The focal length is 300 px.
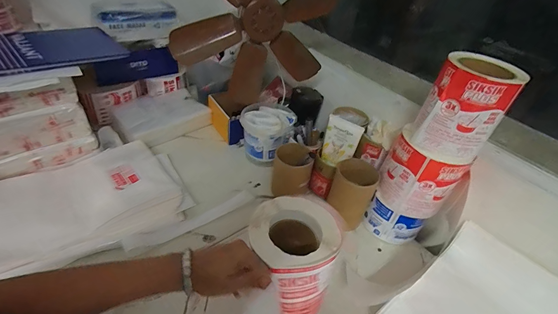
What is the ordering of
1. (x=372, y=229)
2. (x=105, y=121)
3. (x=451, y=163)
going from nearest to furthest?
(x=451, y=163)
(x=372, y=229)
(x=105, y=121)

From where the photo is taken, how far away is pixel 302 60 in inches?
23.79

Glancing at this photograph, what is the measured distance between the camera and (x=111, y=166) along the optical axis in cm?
61.9

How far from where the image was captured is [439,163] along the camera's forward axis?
0.467 metres

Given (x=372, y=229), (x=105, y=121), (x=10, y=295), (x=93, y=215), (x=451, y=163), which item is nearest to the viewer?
(x=10, y=295)

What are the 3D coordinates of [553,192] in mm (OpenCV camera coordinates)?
(414, 53, 447)

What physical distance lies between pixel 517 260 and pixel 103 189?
77.2 cm

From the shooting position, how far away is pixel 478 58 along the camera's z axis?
1.410 feet

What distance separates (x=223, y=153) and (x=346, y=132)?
0.330 meters

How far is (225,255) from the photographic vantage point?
35.7cm

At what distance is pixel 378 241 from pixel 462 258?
0.516 ft

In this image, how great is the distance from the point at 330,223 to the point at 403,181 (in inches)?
6.15

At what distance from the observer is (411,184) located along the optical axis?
50.1 cm

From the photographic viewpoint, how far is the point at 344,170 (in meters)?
0.574

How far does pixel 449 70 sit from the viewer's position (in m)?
0.424

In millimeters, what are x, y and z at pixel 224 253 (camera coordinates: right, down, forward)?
(-66, 117, 359)

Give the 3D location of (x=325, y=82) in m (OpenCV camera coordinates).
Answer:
(0.117, -0.191, 0.754)

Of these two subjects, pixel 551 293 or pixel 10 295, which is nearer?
pixel 10 295

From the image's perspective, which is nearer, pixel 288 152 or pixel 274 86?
pixel 288 152

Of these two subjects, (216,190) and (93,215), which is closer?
(93,215)

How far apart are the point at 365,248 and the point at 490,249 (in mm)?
223

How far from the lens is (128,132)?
2.351 ft

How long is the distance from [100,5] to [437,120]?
2.558ft
